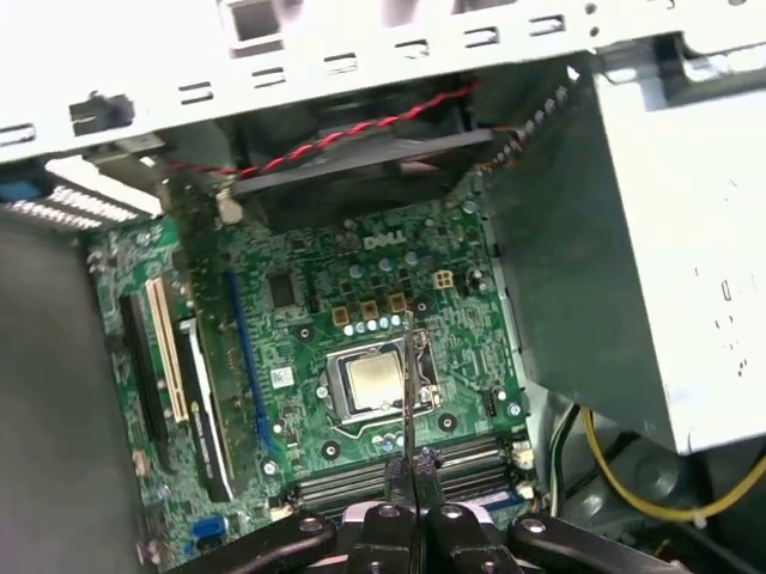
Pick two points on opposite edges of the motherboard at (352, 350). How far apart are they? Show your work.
Real size: about 24.5 cm
Endpoints: (118, 386), (506, 328)
Size in the image = sqrt((506 - 118)^2 + (386 - 328)^2) = 392 px
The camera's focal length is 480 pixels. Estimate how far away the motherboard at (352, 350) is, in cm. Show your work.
Distance = focal length * real size / size in the image = 480 * 24.5 / 392 = 30.0 cm
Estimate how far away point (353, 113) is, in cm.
15.5
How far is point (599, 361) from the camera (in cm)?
20.6
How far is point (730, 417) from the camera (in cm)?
16.2
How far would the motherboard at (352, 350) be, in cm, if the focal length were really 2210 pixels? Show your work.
Distance = focal length * real size / size in the image = 2210 * 24.5 / 392 = 138.1 cm
